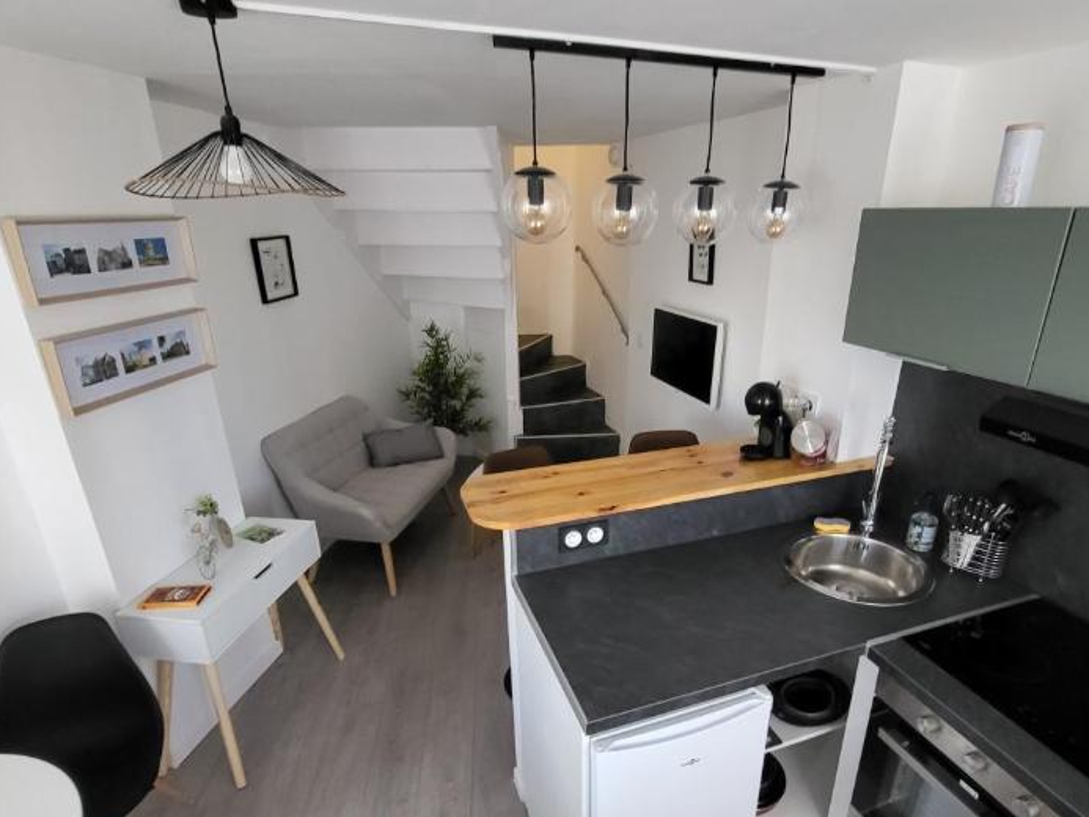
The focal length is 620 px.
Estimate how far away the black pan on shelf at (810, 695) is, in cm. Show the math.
Edge pixels: (772, 696), (849, 696)
True span ≈ 25.1 cm
Apparent span = 849 − 772 = 77 px
Distance from the camera = focal length × true span / apparent span = 620 × 25.1 / 77 = 202.1 cm
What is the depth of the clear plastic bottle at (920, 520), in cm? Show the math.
Edge pixels: (931, 492), (918, 554)
True span ≈ 20.8 cm
Apparent span = √((931 − 918)² + (554 − 492)²) = 63 px
Distance from the camera = focal length × true span / apparent span = 620 × 20.8 / 63 = 204.7 cm
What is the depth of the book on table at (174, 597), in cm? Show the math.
Edge pixels: (143, 597), (210, 593)
True span ≈ 23.5 cm
Apparent span = √((210 − 143)² + (597 − 593)²) = 67 px
Distance from the camera = focal length × true span / apparent span = 620 × 23.5 / 67 = 217.5 cm
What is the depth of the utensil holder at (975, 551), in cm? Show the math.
Edge pixels: (946, 543), (1006, 561)
True span ≈ 19.6 cm
Apparent span = √((1006 − 946)² + (561 − 543)²) = 63 px
Distance from the camera = focal length × true span / apparent span = 620 × 19.6 / 63 = 192.9 cm
